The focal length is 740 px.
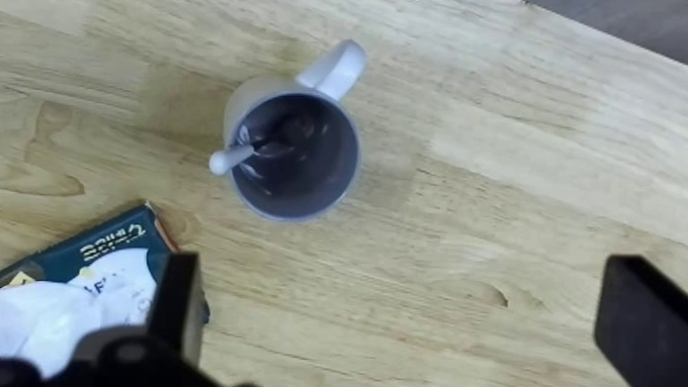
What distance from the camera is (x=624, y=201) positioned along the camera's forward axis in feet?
2.171

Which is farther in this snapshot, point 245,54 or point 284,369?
point 284,369

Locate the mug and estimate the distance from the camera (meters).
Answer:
(323, 191), 0.485 meters

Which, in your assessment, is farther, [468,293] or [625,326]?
[468,293]

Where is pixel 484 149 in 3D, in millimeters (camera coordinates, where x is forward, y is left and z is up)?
(619, -112, 36)

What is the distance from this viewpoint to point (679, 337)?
0.453 feet

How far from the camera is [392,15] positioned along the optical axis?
0.571m

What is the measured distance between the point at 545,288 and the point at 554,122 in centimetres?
14.8

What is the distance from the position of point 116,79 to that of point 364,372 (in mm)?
328

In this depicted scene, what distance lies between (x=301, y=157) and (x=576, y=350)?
33.0 cm

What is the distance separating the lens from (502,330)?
26.55 inches

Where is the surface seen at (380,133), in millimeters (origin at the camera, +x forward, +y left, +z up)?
(596, -28, 47)

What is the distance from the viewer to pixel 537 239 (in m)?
0.654

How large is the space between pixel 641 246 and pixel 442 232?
0.598ft

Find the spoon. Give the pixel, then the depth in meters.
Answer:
(232, 158), 0.422 meters

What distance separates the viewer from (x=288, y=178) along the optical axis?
52.6cm

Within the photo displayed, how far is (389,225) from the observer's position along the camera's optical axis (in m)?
0.620

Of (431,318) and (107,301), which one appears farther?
(431,318)

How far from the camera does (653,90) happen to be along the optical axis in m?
0.636
